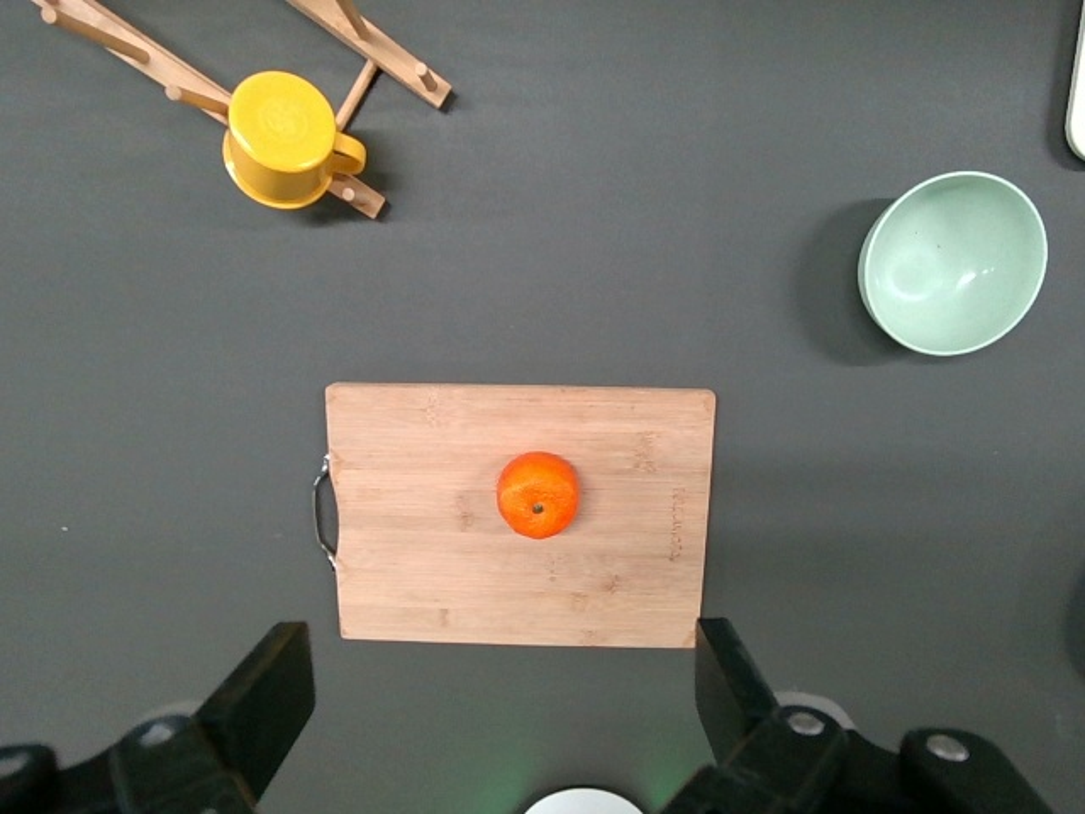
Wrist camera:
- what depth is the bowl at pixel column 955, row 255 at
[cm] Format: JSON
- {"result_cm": 52.9}
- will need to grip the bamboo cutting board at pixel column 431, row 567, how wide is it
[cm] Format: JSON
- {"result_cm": 32.5}
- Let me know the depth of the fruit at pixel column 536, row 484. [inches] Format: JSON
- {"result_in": 20.2}
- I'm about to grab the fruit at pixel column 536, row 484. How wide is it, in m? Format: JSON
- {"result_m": 0.065}
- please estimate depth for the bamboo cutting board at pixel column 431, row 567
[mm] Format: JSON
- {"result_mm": 593}
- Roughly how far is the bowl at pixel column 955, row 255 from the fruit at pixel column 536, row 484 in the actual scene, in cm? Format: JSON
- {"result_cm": 38.6}
